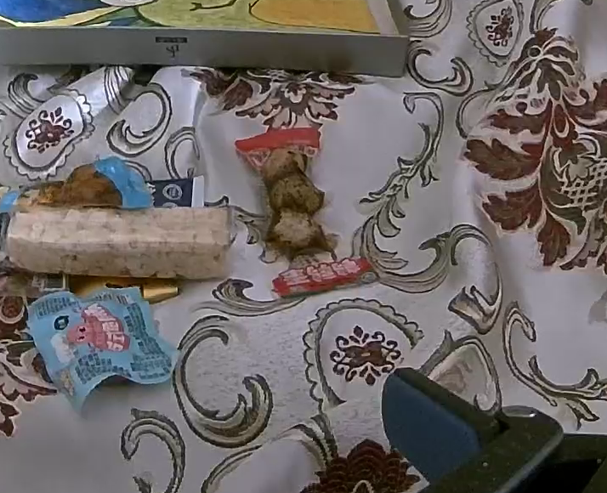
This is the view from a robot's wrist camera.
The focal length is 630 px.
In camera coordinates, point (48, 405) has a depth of 27 cm.
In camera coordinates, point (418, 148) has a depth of 45 cm.
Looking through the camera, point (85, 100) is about 46 cm away.
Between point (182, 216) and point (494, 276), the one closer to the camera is point (494, 276).
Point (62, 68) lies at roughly 50 cm from the camera.
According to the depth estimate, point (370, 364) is 31 cm from the camera.
